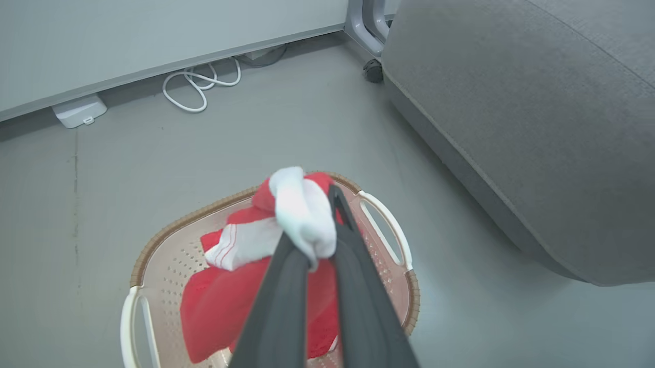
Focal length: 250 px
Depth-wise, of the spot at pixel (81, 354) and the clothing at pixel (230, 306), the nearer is the clothing at pixel (230, 306).
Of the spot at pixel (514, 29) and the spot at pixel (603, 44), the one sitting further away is the spot at pixel (514, 29).
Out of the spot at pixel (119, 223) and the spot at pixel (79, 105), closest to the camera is the spot at pixel (119, 223).
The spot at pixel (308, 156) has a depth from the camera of fifty-six centimetres.
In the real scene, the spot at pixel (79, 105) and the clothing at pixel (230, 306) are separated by sixty-nine centimetres, point to point.
